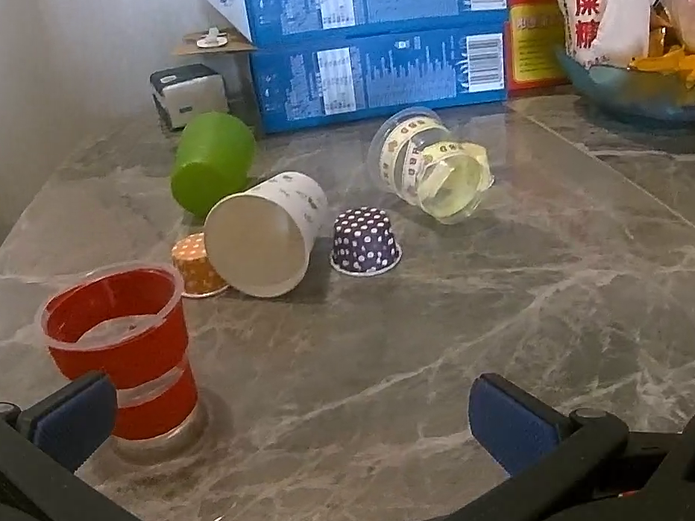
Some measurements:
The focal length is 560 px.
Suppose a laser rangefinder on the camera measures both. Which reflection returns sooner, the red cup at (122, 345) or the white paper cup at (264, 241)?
the red cup
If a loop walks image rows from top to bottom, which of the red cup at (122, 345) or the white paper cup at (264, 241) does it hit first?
the white paper cup
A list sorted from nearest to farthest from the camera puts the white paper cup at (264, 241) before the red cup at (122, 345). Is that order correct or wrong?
wrong
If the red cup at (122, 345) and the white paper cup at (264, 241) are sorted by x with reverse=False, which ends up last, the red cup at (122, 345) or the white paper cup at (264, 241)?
the white paper cup
